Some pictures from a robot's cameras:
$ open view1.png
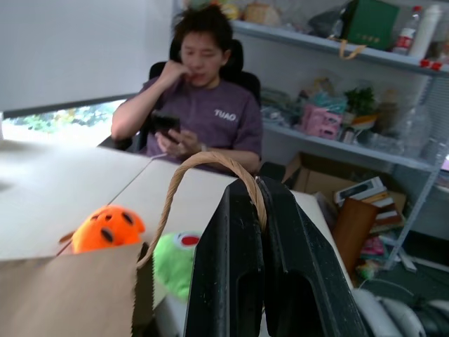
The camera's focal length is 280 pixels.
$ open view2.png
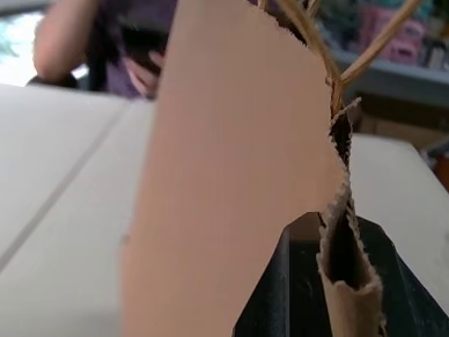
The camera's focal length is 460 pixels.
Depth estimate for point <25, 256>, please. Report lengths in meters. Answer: 0.325 m from the camera.
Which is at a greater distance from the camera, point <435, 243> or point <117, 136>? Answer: That would be point <117, 136>.
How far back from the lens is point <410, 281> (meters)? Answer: I'd estimate 0.070 m.
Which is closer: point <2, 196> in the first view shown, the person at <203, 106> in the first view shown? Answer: Looks like point <2, 196> in the first view shown.
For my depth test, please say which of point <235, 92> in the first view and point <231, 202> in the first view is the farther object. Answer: Looks like point <235, 92> in the first view.
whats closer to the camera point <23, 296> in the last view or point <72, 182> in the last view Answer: Point <23, 296> in the last view sits closer.
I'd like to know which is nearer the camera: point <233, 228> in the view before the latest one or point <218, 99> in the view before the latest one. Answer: The nearer one is point <233, 228> in the view before the latest one.
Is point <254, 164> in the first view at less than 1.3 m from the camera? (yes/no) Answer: yes
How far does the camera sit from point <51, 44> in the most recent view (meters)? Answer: Around 0.969 m.
